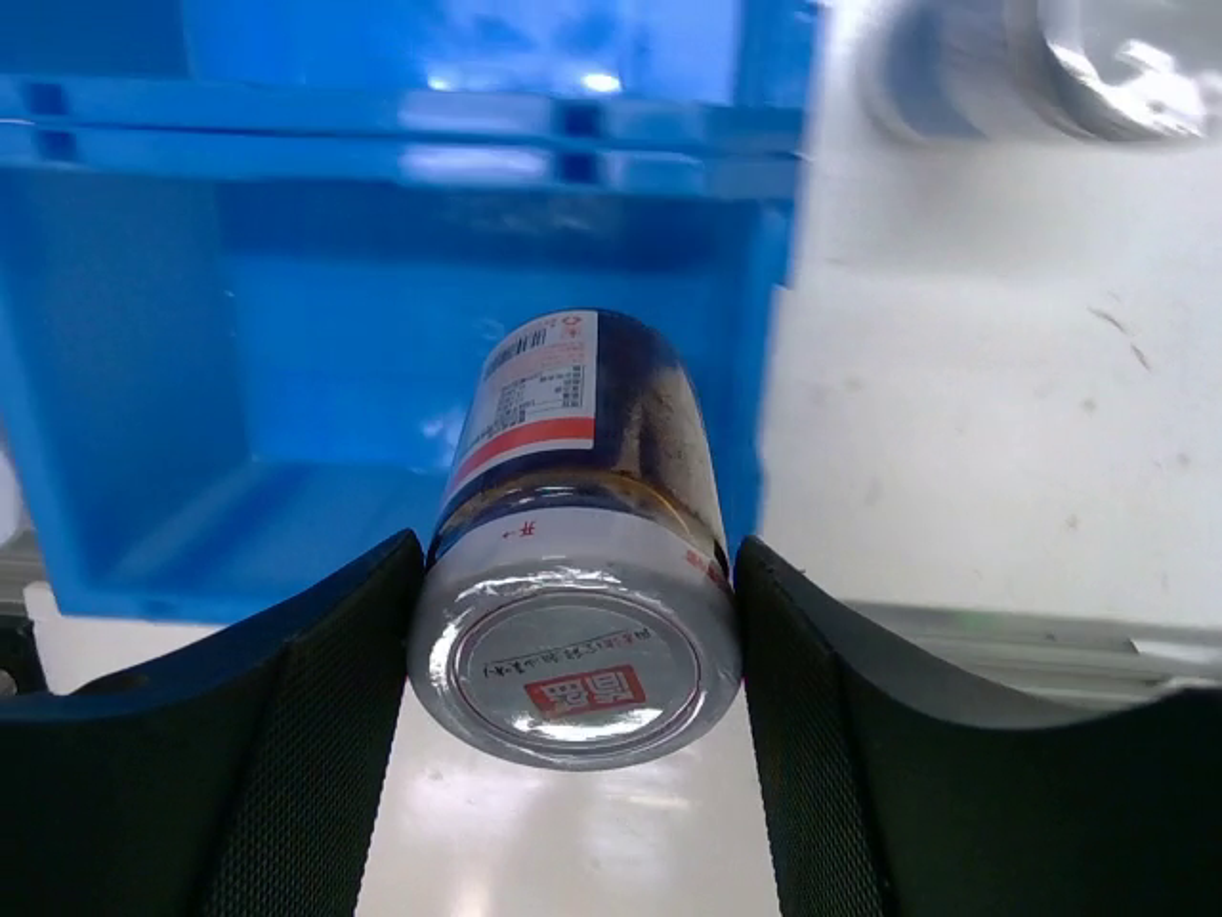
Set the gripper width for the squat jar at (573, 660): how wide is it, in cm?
5.5 cm
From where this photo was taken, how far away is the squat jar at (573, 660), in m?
0.130 m
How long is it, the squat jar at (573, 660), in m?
0.099 m
